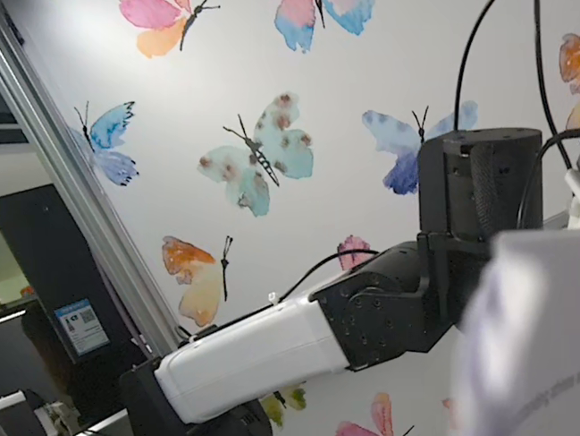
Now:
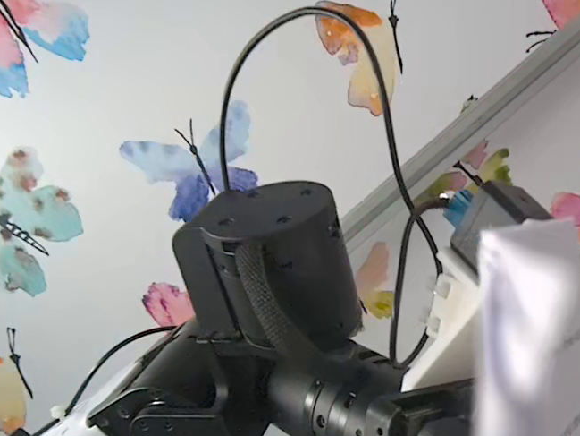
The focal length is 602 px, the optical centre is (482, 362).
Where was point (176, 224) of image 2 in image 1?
[386, 191]
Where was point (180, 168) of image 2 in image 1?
[404, 145]
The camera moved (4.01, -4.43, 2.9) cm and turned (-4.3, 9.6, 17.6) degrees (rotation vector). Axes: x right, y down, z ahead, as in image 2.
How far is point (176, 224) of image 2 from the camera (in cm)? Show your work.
In image 1: (386, 191)
Lens distortion: small, but non-square pixels can throw off triangulation
Depth ≈ 67.2 cm
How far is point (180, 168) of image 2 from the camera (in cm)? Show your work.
In image 1: (404, 145)
Lens distortion: small, but non-square pixels can throw off triangulation
Depth ≈ 65.5 cm
